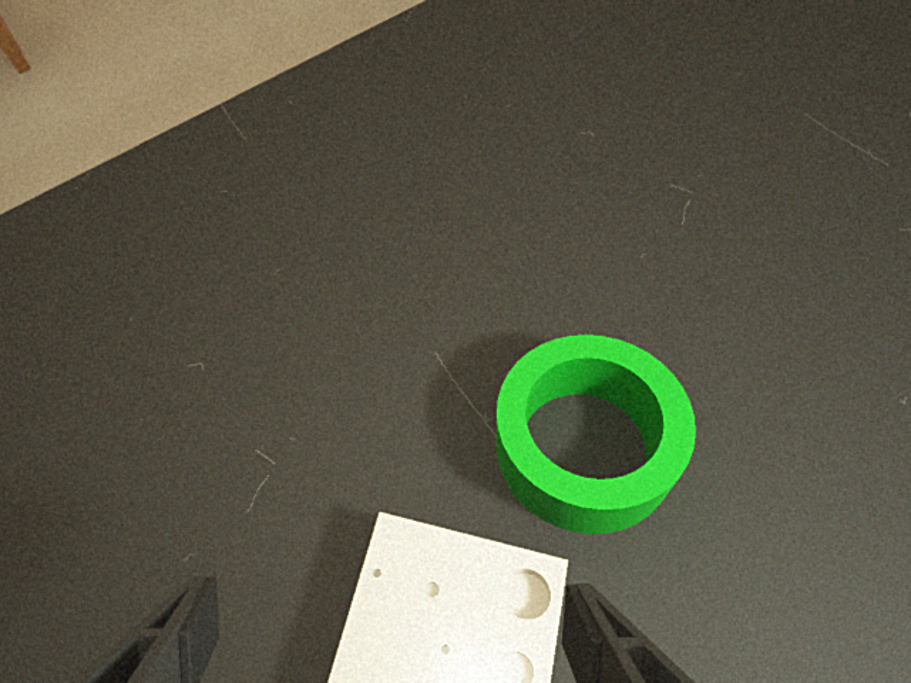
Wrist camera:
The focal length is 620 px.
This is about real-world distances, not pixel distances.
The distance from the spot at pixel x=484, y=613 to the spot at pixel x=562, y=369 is 15 centimetres.
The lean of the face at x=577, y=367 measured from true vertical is 0 degrees.
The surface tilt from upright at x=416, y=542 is 90 degrees.
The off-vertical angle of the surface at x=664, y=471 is 90 degrees.
